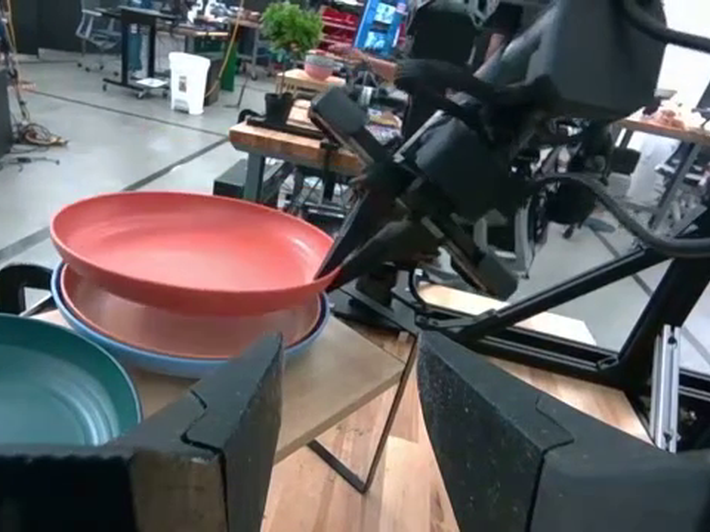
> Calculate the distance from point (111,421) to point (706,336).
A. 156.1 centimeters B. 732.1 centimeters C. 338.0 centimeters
C
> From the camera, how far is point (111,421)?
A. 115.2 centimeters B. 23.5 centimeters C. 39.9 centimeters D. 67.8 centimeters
B
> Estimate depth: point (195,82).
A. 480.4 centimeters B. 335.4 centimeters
A
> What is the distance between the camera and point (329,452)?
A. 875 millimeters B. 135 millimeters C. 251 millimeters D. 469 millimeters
D
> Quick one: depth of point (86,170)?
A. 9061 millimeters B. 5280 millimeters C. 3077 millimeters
C
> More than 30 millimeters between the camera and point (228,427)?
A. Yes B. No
A
